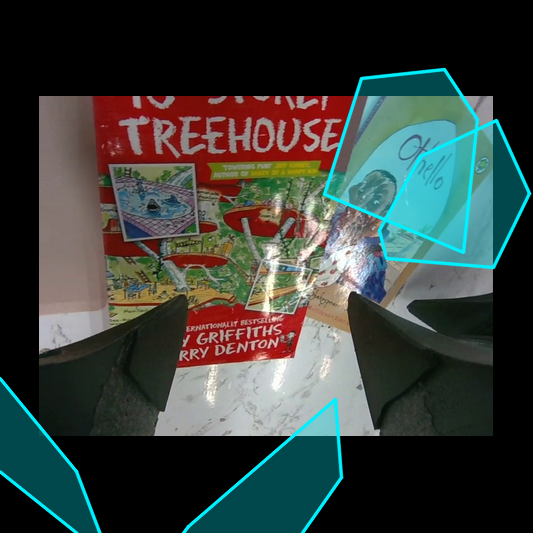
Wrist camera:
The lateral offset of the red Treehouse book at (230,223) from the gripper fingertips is 21 millimeters left.
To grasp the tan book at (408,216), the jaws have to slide right.
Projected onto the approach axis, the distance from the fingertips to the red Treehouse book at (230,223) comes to 41 millimeters.
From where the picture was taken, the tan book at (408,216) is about 232 millimeters away.
